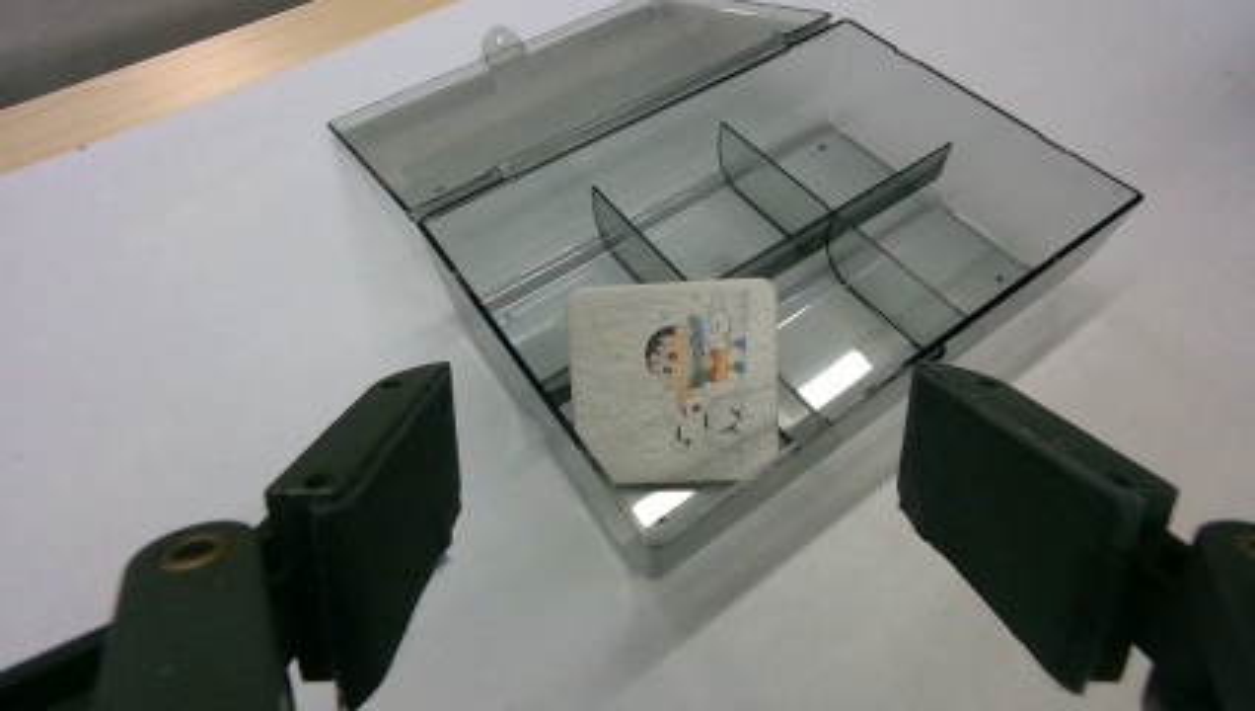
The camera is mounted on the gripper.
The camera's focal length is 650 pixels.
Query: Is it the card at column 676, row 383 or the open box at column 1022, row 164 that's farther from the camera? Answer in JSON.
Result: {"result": "open box"}
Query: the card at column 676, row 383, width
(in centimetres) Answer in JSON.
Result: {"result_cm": 5.8}
